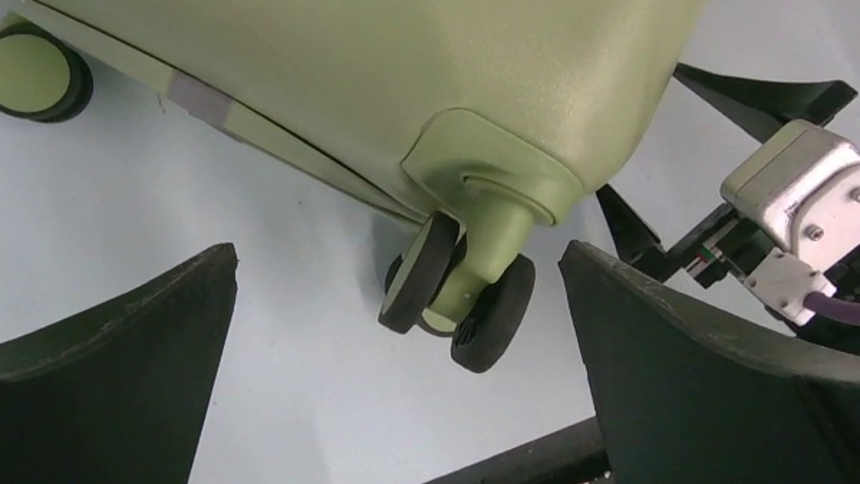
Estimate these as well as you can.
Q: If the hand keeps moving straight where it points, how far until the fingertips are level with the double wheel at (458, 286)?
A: 0.033 m
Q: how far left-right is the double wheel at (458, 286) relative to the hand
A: 0.026 m right
